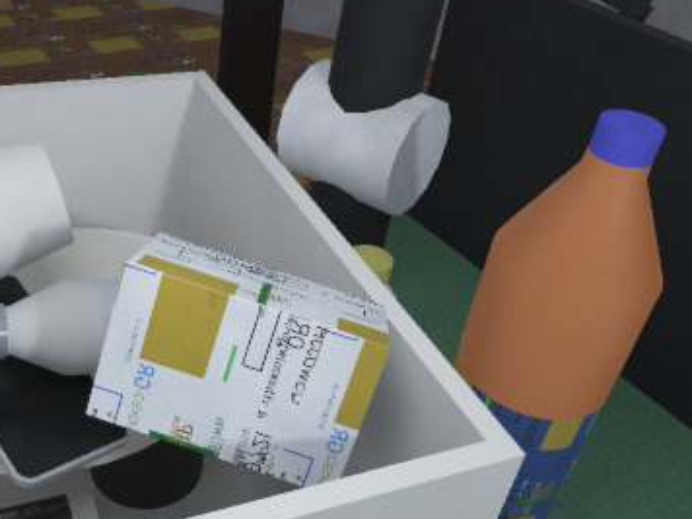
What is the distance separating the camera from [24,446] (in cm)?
41.3

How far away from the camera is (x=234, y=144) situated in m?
0.558

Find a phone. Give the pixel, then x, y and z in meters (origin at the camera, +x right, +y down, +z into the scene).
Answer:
[18,395], at (-0.182, 0.075, 0.436)

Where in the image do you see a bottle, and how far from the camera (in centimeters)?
(562, 319), 42.9 centimeters

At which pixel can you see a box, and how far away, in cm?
(240, 362), 35.4 cm

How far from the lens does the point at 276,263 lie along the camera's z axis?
0.521 meters

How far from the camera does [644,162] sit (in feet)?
1.354

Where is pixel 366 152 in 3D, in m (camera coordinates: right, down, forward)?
(0.013, -0.076, 0.601)

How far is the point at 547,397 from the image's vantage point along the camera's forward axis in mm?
457

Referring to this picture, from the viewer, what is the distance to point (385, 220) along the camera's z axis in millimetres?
670

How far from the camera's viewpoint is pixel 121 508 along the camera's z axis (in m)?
0.539

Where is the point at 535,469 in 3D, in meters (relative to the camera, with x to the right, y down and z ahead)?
(0.109, 0.123, 0.490)

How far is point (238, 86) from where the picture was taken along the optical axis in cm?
203.1

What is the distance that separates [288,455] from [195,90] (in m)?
0.340
